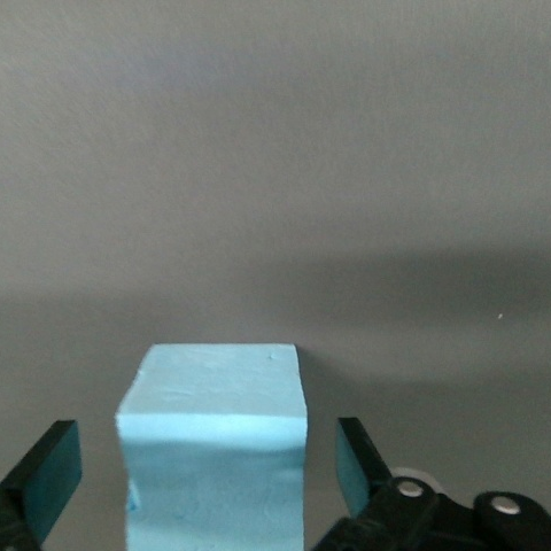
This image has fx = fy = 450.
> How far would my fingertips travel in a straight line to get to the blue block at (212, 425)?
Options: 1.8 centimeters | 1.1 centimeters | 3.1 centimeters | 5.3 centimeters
3.1 centimeters
